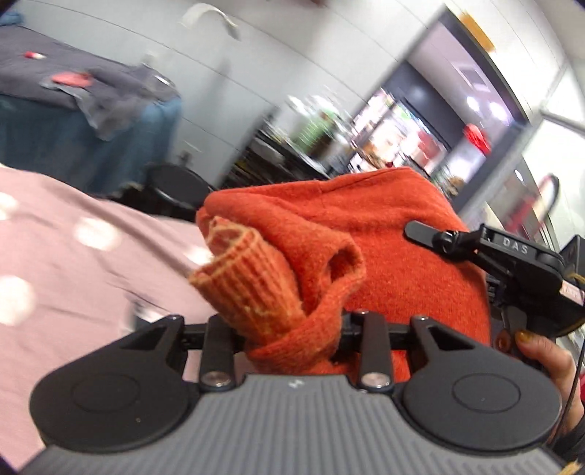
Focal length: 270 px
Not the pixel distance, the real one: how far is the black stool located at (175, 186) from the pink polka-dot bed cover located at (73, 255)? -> 78.7 centimetres
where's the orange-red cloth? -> between the gripper's jaws
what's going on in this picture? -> a gripper is holding up a bunched orange-red cloth over a pink polka-dot cover, with a cluttered desk and a screen in the blurry background.
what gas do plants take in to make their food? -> carbon dioxide
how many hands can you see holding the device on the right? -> there's one hand visible.
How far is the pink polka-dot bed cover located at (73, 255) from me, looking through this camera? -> 26.4 centimetres
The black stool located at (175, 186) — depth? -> 99.4 centimetres
